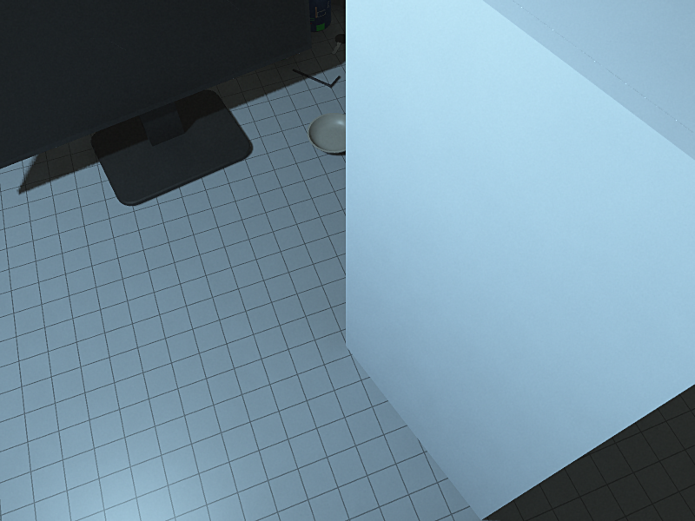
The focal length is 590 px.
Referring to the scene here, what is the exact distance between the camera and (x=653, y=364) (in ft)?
0.893

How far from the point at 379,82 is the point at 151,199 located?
2.059ft

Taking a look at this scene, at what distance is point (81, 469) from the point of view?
68.8cm

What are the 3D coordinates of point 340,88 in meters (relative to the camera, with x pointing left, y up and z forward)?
(0.013, 0.297, 1.010)

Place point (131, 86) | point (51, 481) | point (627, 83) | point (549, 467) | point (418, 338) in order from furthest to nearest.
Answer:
point (131, 86) > point (51, 481) > point (418, 338) > point (549, 467) > point (627, 83)

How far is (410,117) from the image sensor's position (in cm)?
33.8

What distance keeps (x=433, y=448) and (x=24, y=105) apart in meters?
0.665

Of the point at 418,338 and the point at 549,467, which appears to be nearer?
the point at 549,467

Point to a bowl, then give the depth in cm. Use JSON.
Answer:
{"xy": [328, 133], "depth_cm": 95.2}

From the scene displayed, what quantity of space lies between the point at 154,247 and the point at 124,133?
0.741 ft

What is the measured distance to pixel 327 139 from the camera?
94.5 cm

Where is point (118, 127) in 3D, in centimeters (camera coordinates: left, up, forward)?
(37.1, 21.6, 94.9)

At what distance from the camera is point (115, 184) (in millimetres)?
890

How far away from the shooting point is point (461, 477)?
63.5 cm

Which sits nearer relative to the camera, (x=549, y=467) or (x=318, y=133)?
(x=549, y=467)

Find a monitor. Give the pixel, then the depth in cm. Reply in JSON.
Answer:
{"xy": [133, 74], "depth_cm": 80.0}

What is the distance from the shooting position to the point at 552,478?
68.5cm

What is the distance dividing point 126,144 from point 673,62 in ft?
2.818

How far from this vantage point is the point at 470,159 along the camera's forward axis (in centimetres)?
31.0
